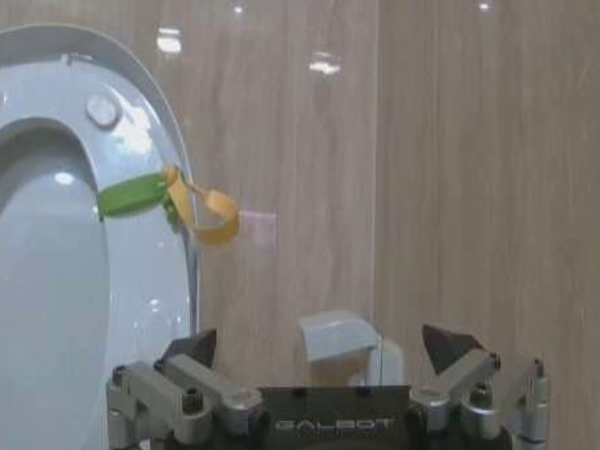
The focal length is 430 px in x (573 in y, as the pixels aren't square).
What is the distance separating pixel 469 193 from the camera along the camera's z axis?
505mm

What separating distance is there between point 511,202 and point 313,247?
455 mm

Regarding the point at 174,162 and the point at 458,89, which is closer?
the point at 174,162

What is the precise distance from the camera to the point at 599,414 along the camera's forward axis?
31.7cm

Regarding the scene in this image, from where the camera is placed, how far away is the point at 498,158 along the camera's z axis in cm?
44.8

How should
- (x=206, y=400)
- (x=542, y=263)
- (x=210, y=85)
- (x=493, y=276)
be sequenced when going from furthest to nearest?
(x=210, y=85)
(x=493, y=276)
(x=542, y=263)
(x=206, y=400)

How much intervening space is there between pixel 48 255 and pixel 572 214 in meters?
0.53

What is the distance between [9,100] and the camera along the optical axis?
1.592ft

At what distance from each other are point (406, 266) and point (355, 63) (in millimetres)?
352

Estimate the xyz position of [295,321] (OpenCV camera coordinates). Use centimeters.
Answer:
(-0.8, 13.8, 82.4)

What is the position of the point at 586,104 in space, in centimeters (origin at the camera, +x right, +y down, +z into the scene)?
(23.1, -7.3, 33.5)

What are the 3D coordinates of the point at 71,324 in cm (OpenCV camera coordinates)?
(-25.0, 8.1, 46.8)

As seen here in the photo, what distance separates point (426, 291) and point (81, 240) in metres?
0.45

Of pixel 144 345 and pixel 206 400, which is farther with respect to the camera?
pixel 144 345

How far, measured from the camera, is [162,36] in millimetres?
800

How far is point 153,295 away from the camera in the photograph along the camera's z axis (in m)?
0.43

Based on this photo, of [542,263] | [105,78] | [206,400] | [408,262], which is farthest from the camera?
[408,262]

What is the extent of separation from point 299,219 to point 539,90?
0.51 meters

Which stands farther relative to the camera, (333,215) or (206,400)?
(333,215)

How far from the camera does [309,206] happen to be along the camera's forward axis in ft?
2.75

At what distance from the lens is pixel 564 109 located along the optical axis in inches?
14.11

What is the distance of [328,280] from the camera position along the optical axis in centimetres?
83.9

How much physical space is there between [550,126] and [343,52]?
0.54m
